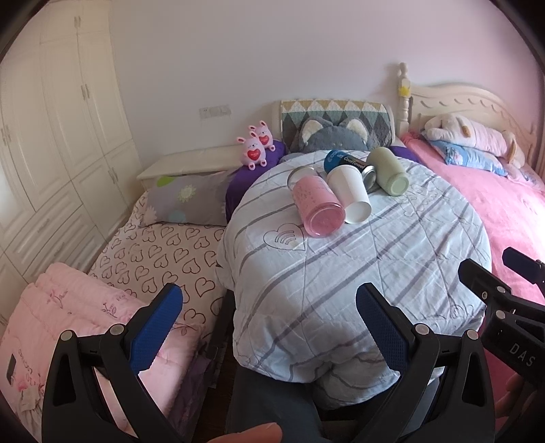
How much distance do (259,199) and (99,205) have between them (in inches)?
66.52

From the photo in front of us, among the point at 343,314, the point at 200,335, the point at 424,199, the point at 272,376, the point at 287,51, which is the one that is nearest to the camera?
the point at 343,314

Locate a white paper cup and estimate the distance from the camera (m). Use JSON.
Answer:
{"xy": [349, 193], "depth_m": 0.327}

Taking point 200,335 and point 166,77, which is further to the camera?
point 166,77

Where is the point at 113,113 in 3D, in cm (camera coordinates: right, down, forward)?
(-140.6, -101.0, 132.8)

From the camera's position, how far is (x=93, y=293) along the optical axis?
562mm

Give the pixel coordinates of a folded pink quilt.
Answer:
(67, 314)

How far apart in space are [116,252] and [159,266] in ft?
1.335

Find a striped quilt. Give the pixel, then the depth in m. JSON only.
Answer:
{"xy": [358, 273], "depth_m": 0.267}

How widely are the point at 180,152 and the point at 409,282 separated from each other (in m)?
1.885

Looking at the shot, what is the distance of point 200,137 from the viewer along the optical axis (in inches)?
61.23

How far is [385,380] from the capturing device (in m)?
0.215

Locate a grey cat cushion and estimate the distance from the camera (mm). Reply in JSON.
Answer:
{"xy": [334, 136], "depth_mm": 992}

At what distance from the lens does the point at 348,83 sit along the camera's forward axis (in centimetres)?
105.5

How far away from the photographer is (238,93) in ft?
4.136

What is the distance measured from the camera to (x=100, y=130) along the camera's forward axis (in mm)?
1236

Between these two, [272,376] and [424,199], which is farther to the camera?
[424,199]

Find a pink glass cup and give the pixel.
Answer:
(317, 204)

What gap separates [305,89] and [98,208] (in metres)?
1.842

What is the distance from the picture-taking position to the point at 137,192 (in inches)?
70.60

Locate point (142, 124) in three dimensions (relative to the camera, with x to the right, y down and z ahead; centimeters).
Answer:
(-115.9, -92.3, 154.0)

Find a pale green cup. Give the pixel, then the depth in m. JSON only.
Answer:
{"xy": [388, 170], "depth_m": 0.377}

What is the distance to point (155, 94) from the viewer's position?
1.330 meters
